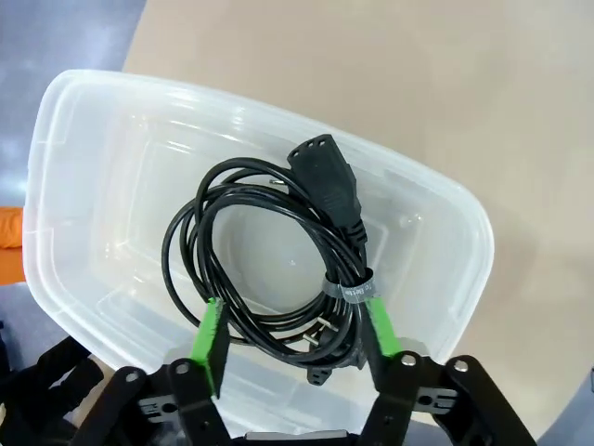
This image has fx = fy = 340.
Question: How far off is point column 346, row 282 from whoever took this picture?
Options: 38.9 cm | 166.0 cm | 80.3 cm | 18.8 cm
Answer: 18.8 cm

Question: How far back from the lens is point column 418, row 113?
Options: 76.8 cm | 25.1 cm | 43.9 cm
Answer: 25.1 cm

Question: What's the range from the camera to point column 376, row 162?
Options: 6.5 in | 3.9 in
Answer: 6.5 in

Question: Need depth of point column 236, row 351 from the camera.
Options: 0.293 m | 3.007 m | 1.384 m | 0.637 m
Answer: 0.293 m

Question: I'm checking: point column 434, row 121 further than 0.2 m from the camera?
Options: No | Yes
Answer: Yes

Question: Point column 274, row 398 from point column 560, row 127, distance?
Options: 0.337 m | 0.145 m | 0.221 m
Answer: 0.337 m

